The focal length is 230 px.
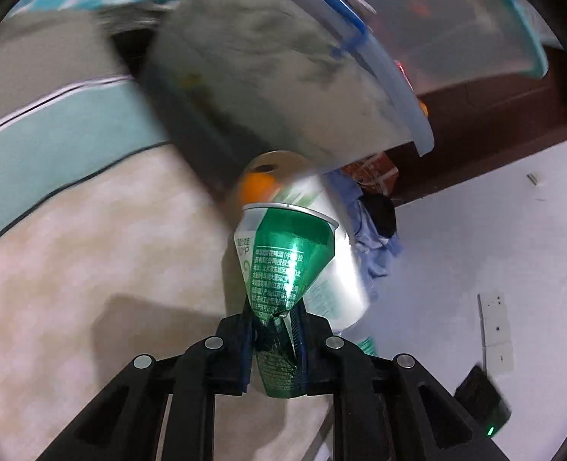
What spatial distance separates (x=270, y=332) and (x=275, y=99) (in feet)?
0.947

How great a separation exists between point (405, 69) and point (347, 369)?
0.372 m

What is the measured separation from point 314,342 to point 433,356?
2.194ft

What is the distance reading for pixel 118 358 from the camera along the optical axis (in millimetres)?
84

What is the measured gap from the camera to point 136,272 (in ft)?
0.359

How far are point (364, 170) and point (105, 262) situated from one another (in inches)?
40.28

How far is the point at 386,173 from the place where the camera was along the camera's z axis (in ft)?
3.143

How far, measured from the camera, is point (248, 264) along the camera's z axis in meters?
0.099

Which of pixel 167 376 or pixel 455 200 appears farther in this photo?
pixel 455 200

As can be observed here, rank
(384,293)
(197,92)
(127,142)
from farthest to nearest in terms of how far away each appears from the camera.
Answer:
(384,293) > (197,92) > (127,142)

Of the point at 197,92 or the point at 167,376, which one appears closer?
the point at 167,376

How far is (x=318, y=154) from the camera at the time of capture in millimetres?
326

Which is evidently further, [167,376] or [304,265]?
[304,265]

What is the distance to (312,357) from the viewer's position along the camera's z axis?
69 mm

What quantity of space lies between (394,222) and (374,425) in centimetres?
88.1

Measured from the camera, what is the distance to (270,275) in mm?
93

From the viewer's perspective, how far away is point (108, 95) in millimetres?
120

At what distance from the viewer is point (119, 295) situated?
3.87 inches

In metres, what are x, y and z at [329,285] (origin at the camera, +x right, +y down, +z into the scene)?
(0.037, 0.043, 0.178)

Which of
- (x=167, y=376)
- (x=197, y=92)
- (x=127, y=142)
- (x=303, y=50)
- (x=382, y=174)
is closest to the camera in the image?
(x=167, y=376)

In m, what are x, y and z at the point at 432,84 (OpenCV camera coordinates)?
(0.229, -0.226, 0.250)

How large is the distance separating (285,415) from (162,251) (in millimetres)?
155

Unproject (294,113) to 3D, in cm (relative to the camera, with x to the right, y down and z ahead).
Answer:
(1.6, -15.8, 28.5)
